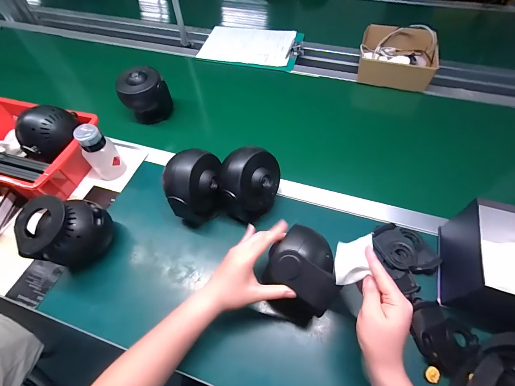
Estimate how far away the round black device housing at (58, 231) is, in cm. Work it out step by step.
Edges: (14, 231), (114, 231)
Real size ≈ 17.4 cm
Size in pixels = 114 - 14 = 100 px
Focal length ≈ 270 px
Depth = focal length · real size / size in pixels = 270 · 17.4 / 100 = 47.0 cm
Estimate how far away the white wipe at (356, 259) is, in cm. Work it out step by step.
Edges: (372, 233), (336, 284)
Real size ≈ 8.4 cm
Size in pixels = √((372 - 336)² + (284 - 233)²) = 62 px
Depth = focal length · real size / size in pixels = 270 · 8.4 / 62 = 36.6 cm
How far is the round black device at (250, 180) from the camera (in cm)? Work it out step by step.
Edges: (251, 146), (251, 223)
Real size ≈ 14.4 cm
Size in pixels = 223 - 146 = 77 px
Depth = focal length · real size / size in pixels = 270 · 14.4 / 77 = 50.5 cm
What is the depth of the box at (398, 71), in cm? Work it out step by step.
Edges: (358, 61), (439, 61)
Real size ≈ 23.1 cm
Size in pixels = 439 - 358 = 81 px
Depth = focal length · real size / size in pixels = 270 · 23.1 / 81 = 77.0 cm
